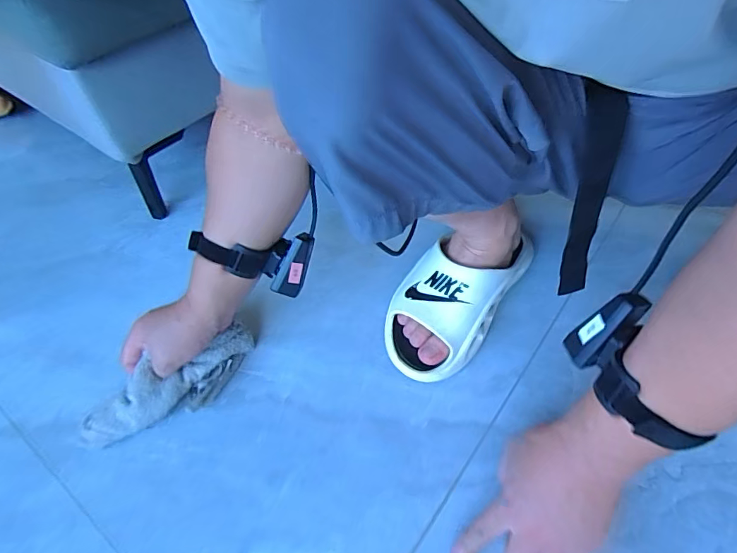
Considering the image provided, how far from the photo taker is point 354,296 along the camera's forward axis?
2.050 feet

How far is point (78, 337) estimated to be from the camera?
0.634 metres

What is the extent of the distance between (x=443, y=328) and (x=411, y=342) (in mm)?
44

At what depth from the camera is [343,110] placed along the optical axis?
0.825 feet

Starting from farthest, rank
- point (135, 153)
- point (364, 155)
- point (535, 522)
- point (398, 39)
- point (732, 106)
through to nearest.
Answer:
point (135, 153)
point (535, 522)
point (732, 106)
point (364, 155)
point (398, 39)

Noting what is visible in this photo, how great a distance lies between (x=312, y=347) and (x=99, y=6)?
0.443 meters

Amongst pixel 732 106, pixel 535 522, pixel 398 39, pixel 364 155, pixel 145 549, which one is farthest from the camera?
pixel 145 549

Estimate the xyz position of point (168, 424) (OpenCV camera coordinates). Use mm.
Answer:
(-224, 167, 523)

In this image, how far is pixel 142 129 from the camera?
0.690 m

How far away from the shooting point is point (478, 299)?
0.522m

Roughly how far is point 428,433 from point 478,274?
19.0 centimetres

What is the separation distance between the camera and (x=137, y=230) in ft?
2.449

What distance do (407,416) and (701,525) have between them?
29.6cm

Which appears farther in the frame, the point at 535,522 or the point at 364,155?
the point at 535,522

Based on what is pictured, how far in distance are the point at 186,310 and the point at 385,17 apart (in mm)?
383

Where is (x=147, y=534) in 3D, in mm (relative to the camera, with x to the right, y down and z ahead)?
(-214, 252, 453)

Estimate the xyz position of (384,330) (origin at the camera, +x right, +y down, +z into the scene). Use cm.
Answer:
(2.1, 6.7, 56.3)

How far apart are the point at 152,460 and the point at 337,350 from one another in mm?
232

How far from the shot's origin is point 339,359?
56.9cm

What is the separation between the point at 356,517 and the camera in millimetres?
441

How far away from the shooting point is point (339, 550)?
42.8 cm

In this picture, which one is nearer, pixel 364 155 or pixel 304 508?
pixel 364 155
